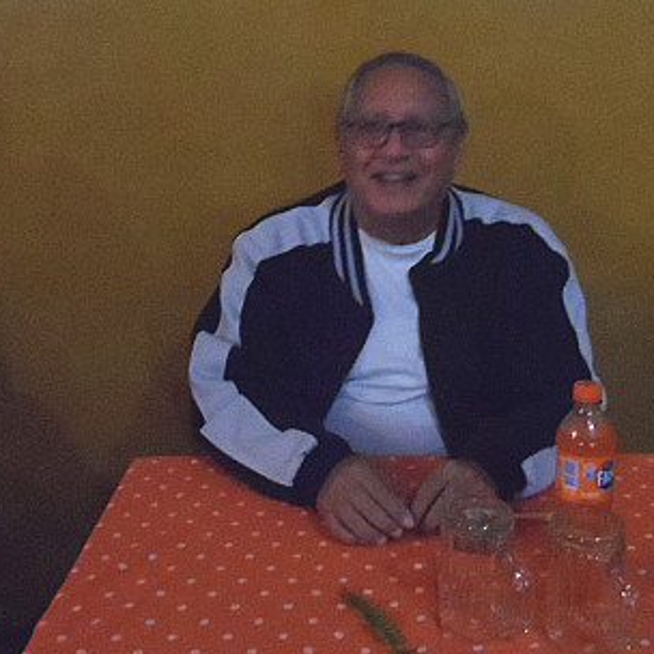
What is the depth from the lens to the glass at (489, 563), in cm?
90.9
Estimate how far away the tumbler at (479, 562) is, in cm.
90.9
